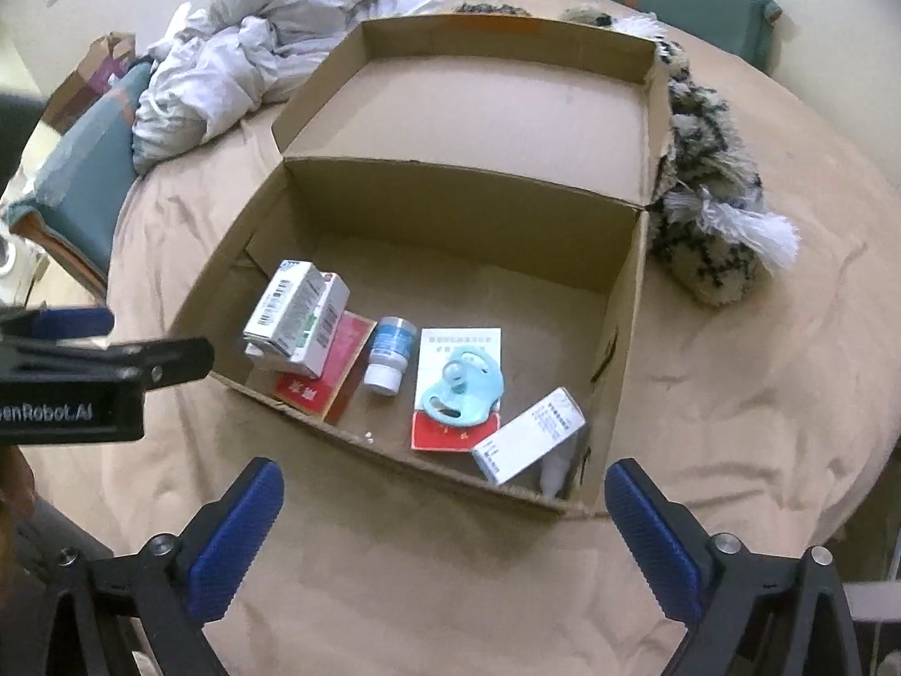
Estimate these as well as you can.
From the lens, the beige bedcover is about eight inches away.
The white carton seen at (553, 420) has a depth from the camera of eight inches.
